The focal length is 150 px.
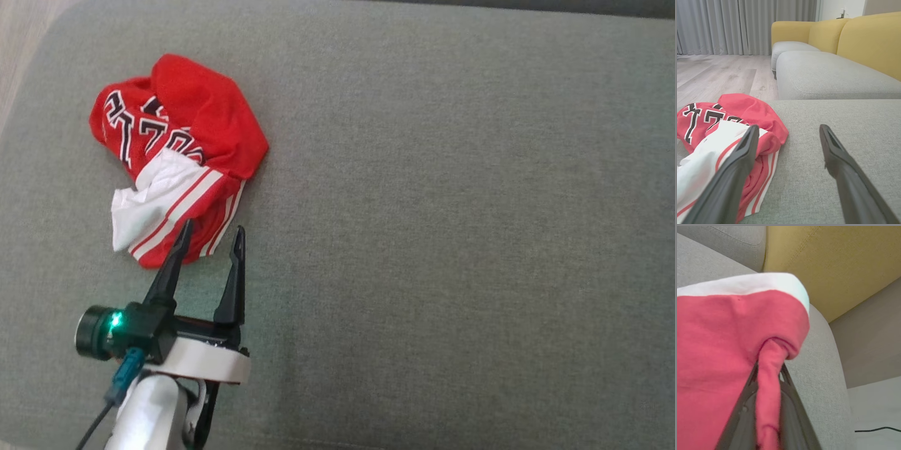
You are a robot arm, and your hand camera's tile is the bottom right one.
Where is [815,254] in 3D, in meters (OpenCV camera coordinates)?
(0.057, -0.188, 0.375)

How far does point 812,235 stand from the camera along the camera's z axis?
1.150 feet

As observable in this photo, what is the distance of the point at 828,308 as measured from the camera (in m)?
0.52

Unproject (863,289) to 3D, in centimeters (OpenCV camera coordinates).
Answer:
(20.8, -13.5, 47.7)

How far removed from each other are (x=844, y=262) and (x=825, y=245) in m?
0.06

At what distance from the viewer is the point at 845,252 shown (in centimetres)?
37.2

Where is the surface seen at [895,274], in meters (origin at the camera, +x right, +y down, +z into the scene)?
(0.274, -0.164, 0.445)

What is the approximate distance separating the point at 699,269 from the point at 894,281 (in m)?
0.49

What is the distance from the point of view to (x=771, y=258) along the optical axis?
1.403 ft

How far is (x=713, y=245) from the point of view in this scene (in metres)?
0.36

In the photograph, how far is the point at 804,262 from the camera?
0.39m

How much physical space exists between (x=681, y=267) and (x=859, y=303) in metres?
0.50

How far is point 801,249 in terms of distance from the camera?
1.223 ft

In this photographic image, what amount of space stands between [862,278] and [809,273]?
0.468 feet

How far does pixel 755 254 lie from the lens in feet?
1.45

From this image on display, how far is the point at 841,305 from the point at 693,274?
43.1 centimetres

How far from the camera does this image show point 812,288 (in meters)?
0.45

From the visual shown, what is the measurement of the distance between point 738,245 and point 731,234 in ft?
0.09

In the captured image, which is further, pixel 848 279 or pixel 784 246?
pixel 848 279
